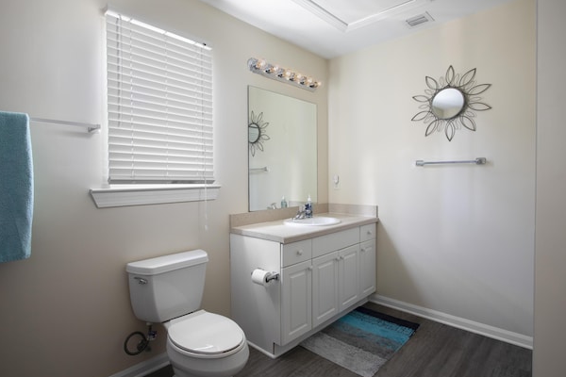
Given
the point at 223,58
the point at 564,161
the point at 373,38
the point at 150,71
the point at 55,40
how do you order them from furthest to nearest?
the point at 373,38 → the point at 223,58 → the point at 150,71 → the point at 55,40 → the point at 564,161

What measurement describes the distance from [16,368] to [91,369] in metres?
0.34

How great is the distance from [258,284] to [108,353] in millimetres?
930

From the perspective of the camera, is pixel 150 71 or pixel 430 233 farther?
pixel 430 233

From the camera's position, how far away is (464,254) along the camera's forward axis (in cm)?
253

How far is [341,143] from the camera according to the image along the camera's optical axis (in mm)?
3241

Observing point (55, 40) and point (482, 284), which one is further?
point (482, 284)

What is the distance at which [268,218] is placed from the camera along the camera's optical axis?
2695 mm

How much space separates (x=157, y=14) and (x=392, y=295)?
2.88 meters

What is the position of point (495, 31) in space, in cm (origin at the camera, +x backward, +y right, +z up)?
(-233, 154, 114)

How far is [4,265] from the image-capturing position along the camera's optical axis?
4.92 feet

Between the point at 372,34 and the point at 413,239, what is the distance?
181 centimetres

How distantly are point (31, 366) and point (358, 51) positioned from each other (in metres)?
3.30

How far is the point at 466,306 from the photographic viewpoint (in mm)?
2532

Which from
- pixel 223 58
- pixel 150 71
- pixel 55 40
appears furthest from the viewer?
pixel 223 58

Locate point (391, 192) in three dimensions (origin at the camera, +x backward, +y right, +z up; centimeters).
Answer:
(-290, 98, -4)

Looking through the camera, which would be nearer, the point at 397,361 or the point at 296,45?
the point at 397,361

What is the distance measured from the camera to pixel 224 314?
7.85 ft

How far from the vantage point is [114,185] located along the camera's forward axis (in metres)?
1.86

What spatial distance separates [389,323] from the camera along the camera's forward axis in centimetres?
262

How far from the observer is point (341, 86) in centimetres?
322

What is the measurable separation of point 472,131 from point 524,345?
157 centimetres

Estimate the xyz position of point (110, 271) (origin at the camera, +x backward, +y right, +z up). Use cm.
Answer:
(-182, -98, -47)
